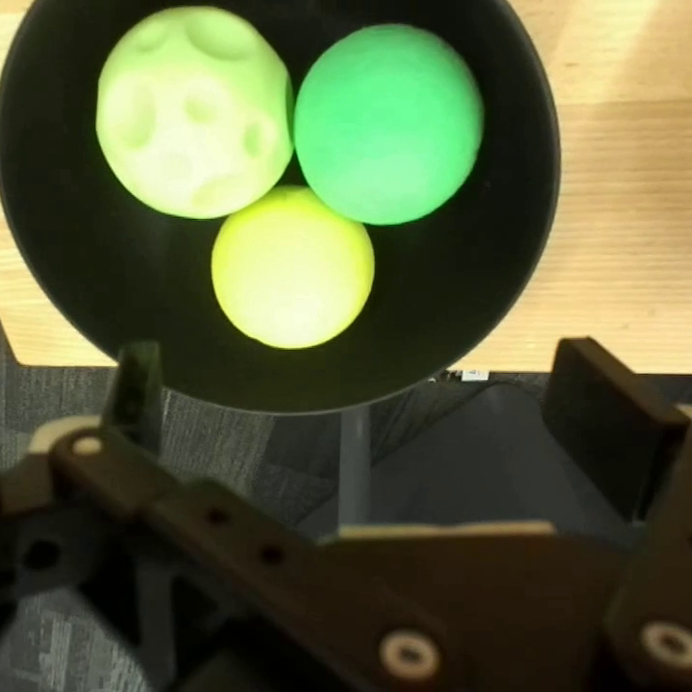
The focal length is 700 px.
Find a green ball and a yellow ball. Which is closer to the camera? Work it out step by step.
Green ball: pixel (386, 102), depth ≈ 19.0 cm
Yellow ball: pixel (292, 262), depth ≈ 23.3 cm
Comparison: 19.0 < 23.3
Answer: green ball
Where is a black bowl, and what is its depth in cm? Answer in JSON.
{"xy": [117, 256], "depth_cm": 26.3}
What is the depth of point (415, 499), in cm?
143.4
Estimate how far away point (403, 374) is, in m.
0.249
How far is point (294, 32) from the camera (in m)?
0.242
